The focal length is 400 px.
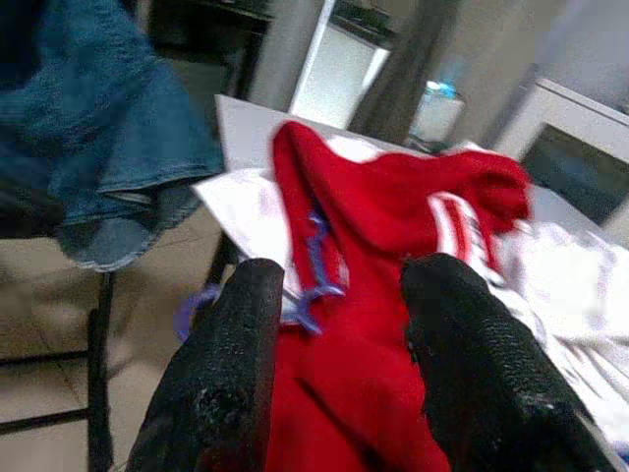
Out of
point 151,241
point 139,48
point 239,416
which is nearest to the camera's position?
point 239,416

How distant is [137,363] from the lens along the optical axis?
979 mm

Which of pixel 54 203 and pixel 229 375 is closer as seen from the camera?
pixel 229 375

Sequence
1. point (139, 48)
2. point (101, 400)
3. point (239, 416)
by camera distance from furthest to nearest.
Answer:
point (101, 400) → point (139, 48) → point (239, 416)

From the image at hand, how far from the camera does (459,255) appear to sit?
9.97 inches

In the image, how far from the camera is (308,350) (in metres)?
0.21

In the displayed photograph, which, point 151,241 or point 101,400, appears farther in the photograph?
point 101,400

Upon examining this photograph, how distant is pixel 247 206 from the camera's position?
324 millimetres

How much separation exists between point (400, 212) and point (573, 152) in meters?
0.87

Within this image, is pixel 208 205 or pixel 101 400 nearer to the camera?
pixel 208 205

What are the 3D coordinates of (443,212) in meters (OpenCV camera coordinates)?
(0.093, -0.014, 0.283)

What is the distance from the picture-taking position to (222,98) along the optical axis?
22.02 inches

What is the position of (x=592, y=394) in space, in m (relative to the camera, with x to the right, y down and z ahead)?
(0.170, 0.098, 0.242)

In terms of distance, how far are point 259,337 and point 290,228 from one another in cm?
24.3

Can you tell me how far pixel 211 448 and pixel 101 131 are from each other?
46.7 centimetres

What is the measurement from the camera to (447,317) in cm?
7.7

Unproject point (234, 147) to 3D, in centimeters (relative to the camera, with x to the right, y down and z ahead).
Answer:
(-8.6, -9.2, 43.2)

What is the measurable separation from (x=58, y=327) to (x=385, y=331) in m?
1.05

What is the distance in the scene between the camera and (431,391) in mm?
82

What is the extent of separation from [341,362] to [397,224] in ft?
0.43

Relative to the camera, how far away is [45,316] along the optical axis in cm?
101.5

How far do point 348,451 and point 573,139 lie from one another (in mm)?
1026

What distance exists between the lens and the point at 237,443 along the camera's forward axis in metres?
0.06
